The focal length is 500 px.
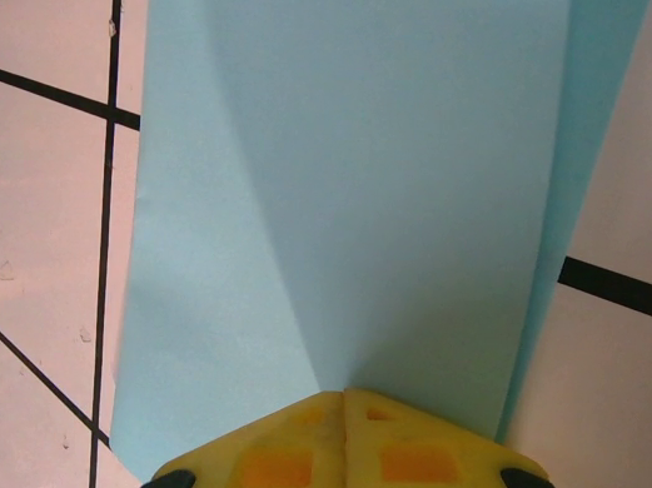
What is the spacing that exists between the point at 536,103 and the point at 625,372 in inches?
1.51

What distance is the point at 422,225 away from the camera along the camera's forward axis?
3.15 inches

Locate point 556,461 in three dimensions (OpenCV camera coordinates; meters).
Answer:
(0.034, 0.032, 0.073)

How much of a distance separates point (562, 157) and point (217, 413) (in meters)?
0.095

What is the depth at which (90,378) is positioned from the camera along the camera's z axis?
157 mm

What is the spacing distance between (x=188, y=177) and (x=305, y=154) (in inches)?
1.38

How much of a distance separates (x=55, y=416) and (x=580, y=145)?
18.7 centimetres

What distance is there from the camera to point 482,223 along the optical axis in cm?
7.4

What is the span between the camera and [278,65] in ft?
0.305

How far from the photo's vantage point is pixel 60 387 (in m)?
0.170

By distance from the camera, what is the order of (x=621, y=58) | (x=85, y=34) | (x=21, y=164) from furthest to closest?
(x=21, y=164), (x=85, y=34), (x=621, y=58)

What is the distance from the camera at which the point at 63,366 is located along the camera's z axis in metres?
0.167

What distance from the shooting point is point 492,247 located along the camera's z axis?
0.242 feet

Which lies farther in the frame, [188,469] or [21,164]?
[21,164]

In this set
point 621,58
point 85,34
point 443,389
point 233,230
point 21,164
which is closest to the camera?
point 621,58

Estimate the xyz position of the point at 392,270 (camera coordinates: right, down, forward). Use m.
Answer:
(0.011, 0.005, 0.085)

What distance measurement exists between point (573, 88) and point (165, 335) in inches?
4.24

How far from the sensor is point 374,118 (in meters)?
0.082

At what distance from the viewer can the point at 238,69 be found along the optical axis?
9.9 cm

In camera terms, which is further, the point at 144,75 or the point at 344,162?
the point at 144,75

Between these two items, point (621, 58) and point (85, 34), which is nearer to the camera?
point (621, 58)

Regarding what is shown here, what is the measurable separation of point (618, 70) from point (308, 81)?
0.050 m

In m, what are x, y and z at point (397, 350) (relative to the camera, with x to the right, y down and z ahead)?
(0.012, 0.019, 0.087)
